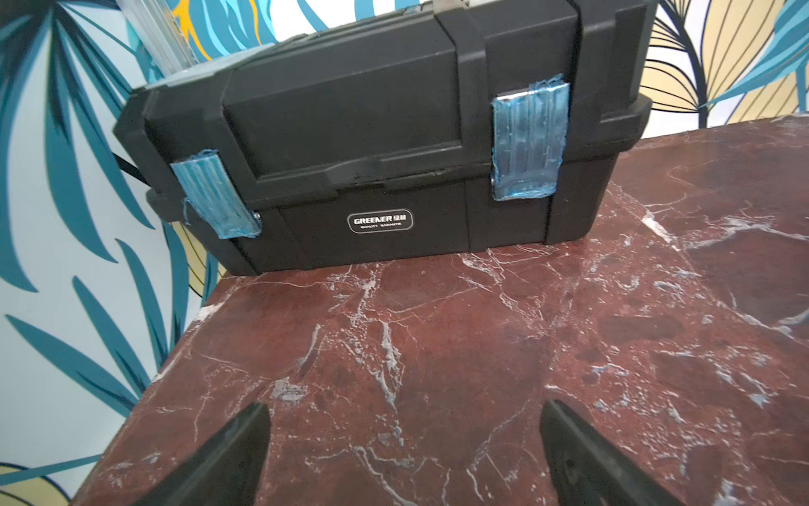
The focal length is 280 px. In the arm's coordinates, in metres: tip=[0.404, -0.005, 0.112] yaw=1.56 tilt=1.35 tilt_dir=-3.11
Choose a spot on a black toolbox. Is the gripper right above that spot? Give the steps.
Black toolbox: pixel (344, 120)
Going straight down, the gripper lands at: (434, 493)
Gap right in the image: about -0.037 m
Gap up in the image: about 0.172 m
Image right, in the arm's axes = (cos(yaw), sin(yaw)) = (cos(1.56), sin(1.56)) = (0.011, 1.000)
Image up, in the arm's axes = (-sin(yaw), cos(yaw)) = (-1.000, 0.011)
Move = gap right * image right + gap up * image up = -0.037 * (0.011, 1.000) + 0.172 * (-1.000, 0.011) = (-0.172, -0.035) m
Target = tip + move = (0.404, -0.005) + (-0.172, -0.035) = (0.232, -0.040) m
Distance to move = sqrt((-0.172)^2 + (-0.035)^2) = 0.176 m
Lined up (within 0.02 m)? 0.176 >= 0.02, so no
